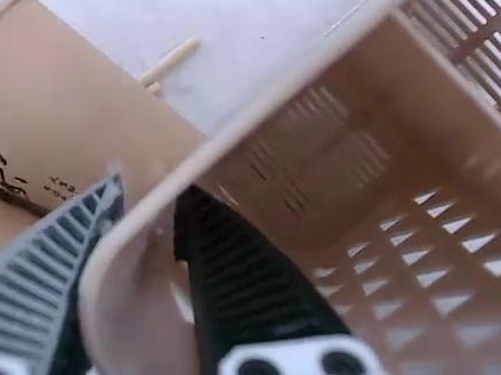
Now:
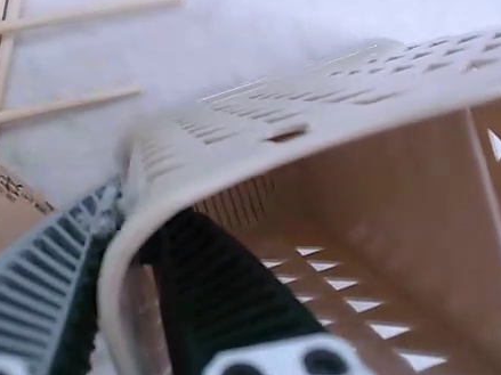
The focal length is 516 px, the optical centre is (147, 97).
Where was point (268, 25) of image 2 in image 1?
out of view
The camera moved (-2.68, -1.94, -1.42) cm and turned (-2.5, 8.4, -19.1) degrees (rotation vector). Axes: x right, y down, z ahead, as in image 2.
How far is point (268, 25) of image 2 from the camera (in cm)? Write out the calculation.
In image 1: out of view, so can't triangulate
Depth by eye ≈ 22.1 cm
